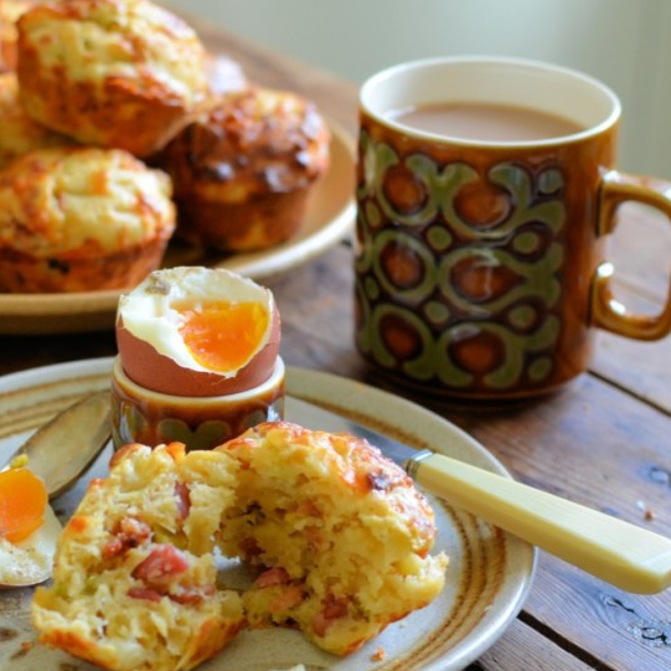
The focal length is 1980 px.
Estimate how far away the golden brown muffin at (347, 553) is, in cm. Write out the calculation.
Endpoints: (332, 432), (332, 654)
Physical size: about 5.7 cm
Size in pixels = 654 - 432 = 222 px
Depth = focal length * physical size / size in pixels = 1980 * 5.7 / 222 = 50.8 cm
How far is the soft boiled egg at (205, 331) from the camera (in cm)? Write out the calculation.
Endpoints: (115, 329), (279, 329)
Physical size: about 4.6 cm
Size in pixels = 279 - 115 = 164 px
Depth = focal length * physical size / size in pixels = 1980 * 4.6 / 164 = 55.5 cm
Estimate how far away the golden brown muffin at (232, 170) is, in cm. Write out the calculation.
Endpoints: (154, 159), (330, 159)
Physical size: about 6.2 cm
Size in pixels = 330 - 154 = 176 px
Depth = focal length * physical size / size in pixels = 1980 * 6.2 / 176 = 69.8 cm
